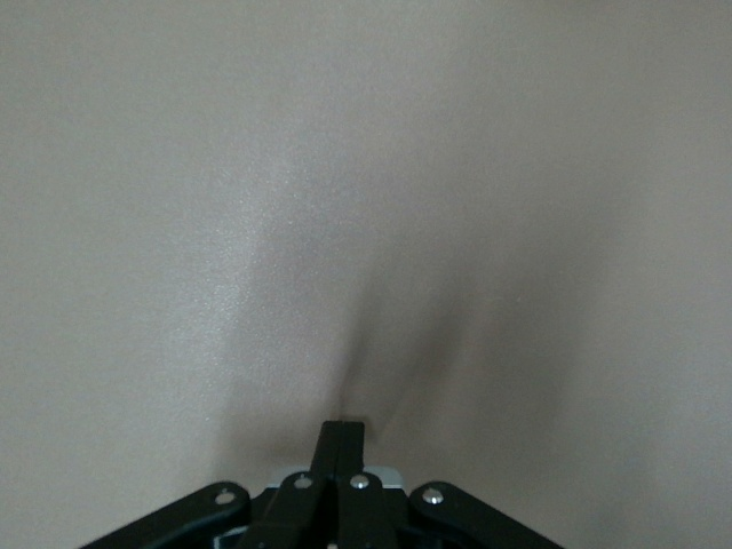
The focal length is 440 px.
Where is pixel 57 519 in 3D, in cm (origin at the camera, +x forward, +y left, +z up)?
(15.3, 10.9, -8.4)

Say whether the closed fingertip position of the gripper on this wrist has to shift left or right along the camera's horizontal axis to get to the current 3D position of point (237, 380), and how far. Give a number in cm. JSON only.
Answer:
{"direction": "left", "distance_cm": 3.7}

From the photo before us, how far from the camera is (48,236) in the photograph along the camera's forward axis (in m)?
0.155

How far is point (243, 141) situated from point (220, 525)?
12.1 centimetres

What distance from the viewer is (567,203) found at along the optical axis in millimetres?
163

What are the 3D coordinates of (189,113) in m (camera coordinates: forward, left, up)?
(0.158, 0.065, 0.059)

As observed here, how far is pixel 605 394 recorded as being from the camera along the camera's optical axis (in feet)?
0.533

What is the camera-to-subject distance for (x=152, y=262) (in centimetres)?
15.7

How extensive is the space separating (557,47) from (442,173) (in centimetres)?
6.5

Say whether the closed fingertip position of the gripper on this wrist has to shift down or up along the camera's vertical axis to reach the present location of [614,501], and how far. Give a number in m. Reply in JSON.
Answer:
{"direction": "down", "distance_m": 0.020}

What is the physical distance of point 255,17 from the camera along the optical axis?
6.29 inches

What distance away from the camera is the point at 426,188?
0.161m

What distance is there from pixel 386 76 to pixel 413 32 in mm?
19

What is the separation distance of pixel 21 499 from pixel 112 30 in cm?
16.8

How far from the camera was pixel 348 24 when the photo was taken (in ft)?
0.529

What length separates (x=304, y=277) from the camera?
6.25 inches

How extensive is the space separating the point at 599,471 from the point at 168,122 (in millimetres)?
202

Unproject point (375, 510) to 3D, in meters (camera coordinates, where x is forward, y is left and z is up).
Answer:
(0.102, -0.001, -0.053)

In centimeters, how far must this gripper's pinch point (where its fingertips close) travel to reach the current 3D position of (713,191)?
16.9

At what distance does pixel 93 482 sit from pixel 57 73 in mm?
145

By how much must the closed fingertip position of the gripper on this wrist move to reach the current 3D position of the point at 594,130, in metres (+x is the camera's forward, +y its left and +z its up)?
(0.000, -0.094, 0.118)

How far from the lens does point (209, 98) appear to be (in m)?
0.159
